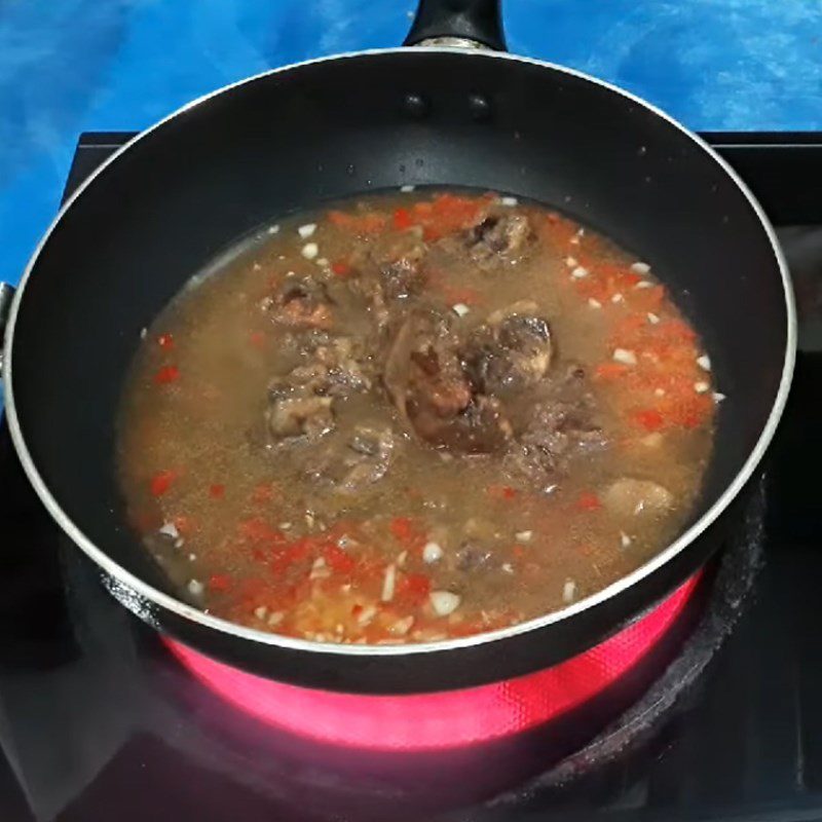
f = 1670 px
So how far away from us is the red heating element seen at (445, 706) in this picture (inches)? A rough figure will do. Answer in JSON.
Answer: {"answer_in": 24}
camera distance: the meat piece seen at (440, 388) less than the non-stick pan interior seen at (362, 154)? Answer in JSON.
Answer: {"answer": true}
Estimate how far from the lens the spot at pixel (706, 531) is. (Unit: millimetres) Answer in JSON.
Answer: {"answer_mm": 565}
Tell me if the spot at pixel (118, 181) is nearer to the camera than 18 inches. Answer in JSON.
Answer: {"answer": false}
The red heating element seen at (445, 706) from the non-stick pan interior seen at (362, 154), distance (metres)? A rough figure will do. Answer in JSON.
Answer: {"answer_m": 0.29}
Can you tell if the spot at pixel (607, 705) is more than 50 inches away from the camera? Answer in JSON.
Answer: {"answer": false}
